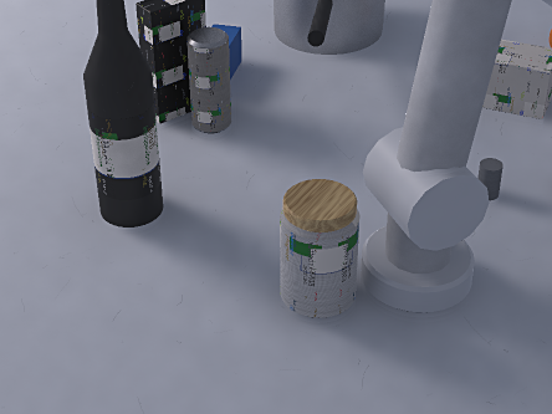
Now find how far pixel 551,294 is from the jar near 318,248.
Approximately 0.27 m.
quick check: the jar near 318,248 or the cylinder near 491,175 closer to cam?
The jar.
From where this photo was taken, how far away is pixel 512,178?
Approximately 1.28 m.
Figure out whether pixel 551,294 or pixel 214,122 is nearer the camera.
Pixel 551,294.
